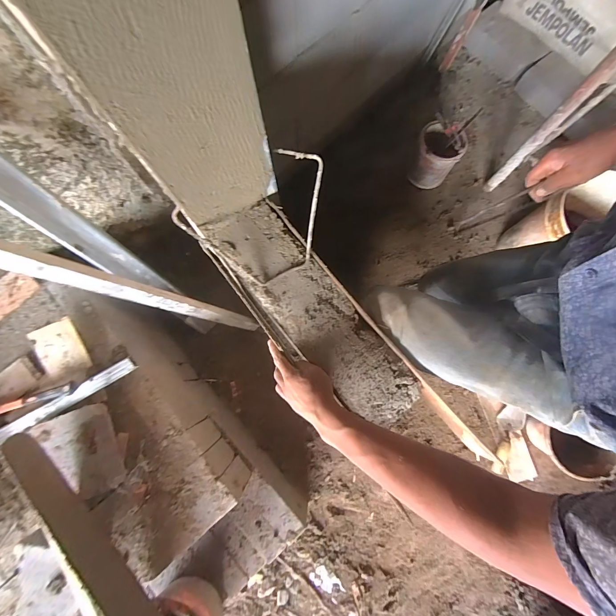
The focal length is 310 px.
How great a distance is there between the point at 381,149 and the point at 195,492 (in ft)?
4.862

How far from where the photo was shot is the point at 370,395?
531 mm

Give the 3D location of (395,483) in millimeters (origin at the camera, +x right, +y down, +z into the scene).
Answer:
(98, 196, 345)

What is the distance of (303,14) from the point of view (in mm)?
789

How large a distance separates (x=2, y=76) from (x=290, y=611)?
64.71 inches

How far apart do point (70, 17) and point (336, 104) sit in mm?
1144

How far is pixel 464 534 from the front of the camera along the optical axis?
28.6cm

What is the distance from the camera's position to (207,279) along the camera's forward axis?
1.356 meters

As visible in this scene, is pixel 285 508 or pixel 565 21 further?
pixel 565 21

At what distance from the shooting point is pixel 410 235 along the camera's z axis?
4.365 ft

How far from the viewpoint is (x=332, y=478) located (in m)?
1.138

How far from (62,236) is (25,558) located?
71.4 centimetres

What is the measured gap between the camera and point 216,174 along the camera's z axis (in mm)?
468

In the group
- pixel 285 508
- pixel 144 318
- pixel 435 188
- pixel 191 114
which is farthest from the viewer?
pixel 435 188

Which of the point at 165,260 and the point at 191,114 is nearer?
the point at 191,114

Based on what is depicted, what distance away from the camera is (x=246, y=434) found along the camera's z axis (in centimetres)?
114.2

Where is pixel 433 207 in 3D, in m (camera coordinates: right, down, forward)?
(0.557, -0.446, 1.361)

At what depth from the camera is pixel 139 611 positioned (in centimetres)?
75.3

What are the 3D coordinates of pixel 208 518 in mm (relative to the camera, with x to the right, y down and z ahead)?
(-245, 517, 754)

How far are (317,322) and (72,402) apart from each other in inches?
26.04

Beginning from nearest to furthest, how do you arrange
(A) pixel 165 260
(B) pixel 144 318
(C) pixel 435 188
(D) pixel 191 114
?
(D) pixel 191 114
(B) pixel 144 318
(A) pixel 165 260
(C) pixel 435 188

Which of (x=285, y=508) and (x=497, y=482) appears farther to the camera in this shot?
(x=285, y=508)

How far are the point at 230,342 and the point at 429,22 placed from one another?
1536 mm
